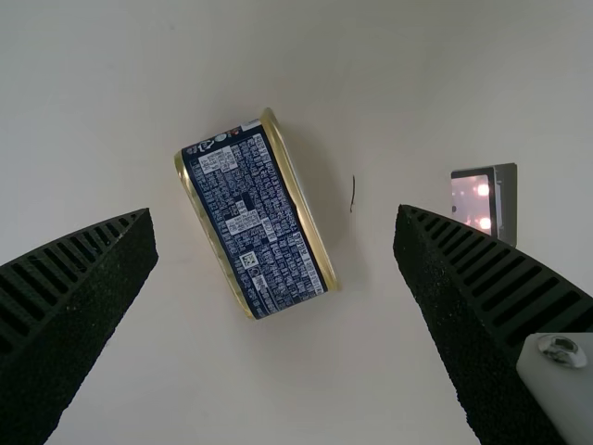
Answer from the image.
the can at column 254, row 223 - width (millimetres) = 48
